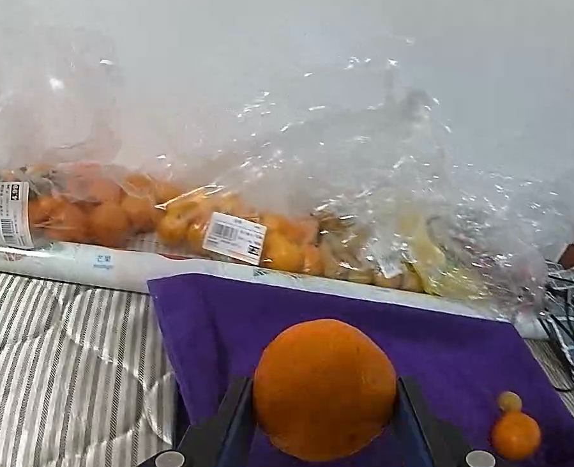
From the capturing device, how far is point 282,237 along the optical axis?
376mm

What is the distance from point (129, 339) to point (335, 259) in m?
0.207

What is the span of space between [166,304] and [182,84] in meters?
0.236

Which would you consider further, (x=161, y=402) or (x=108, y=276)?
(x=108, y=276)

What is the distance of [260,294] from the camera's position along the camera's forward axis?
29.9 cm

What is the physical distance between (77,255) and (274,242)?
0.179 m

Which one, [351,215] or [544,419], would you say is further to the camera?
[351,215]

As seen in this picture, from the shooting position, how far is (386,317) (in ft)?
1.076

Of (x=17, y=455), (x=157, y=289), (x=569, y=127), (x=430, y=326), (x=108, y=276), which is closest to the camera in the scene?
(x=17, y=455)

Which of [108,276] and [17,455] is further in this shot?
[108,276]

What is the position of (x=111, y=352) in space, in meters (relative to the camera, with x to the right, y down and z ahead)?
(-0.127, 0.081, 0.251)

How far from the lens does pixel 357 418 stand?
0.100 metres

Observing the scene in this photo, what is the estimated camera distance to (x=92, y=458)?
7.17 inches

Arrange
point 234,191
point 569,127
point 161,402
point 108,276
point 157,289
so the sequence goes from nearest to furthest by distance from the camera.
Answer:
point 161,402
point 157,289
point 108,276
point 234,191
point 569,127

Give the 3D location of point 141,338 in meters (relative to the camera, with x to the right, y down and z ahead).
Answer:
(-0.109, 0.075, 0.270)

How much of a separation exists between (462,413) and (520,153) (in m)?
0.392

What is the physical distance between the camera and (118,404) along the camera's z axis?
0.720 feet

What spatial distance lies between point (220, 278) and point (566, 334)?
16.62 inches

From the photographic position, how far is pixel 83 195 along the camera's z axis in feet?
1.102

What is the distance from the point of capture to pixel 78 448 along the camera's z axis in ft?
0.605

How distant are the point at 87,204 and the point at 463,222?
39.3 cm

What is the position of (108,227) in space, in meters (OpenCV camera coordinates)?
(-0.163, -0.010, 0.334)

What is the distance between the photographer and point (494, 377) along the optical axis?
0.323 metres
